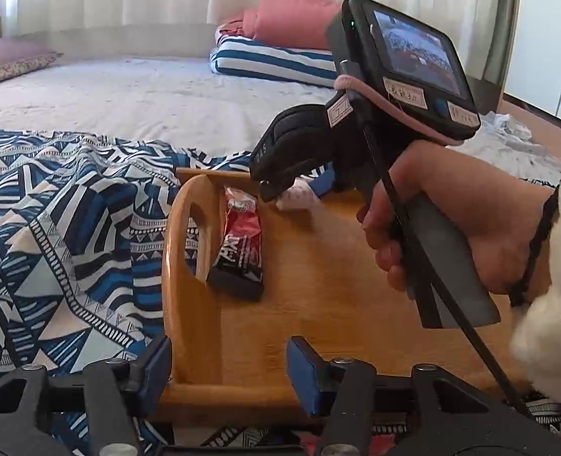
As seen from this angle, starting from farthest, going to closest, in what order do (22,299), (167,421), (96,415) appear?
(22,299) → (167,421) → (96,415)

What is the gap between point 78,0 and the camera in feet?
3.781

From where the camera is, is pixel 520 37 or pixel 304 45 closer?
pixel 304 45

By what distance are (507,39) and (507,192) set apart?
1774mm

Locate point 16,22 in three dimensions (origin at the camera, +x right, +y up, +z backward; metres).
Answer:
(-1.050, 0.893, -1.114)

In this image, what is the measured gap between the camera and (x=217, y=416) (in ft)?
0.507

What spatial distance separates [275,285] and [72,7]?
5.019ft

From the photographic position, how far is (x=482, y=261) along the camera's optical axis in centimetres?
16.3

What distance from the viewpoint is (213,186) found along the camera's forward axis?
0.354m

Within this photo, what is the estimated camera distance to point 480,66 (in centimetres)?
151.0

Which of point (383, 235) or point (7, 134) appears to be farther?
point (7, 134)

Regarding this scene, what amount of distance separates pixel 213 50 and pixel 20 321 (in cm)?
128.6

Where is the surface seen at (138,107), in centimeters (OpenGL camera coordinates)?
(-25.8, 22.9, -64.7)

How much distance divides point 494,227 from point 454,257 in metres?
0.025

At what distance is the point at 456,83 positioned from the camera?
20.3cm

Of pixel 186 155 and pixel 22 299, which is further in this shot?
pixel 186 155

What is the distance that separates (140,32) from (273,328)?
4.777 ft

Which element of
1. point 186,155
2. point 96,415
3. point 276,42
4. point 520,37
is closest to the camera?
point 96,415

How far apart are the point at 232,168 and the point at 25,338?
0.896 ft

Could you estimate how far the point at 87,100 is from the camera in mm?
677

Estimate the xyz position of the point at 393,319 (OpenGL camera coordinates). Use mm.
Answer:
(78, -61, -248)

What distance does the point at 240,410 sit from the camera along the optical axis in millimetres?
154

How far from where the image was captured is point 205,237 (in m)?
0.281
